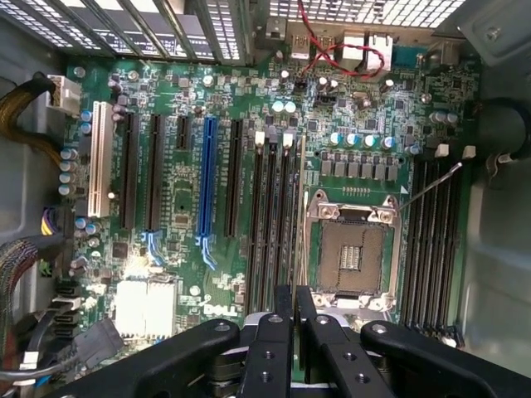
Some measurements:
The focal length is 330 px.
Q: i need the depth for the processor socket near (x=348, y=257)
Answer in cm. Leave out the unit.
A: 25.7
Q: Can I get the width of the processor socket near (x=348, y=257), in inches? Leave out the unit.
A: 1.9
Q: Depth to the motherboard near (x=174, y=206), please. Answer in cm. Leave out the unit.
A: 25.5
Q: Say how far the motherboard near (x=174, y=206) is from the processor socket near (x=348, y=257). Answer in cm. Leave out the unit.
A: 14.2
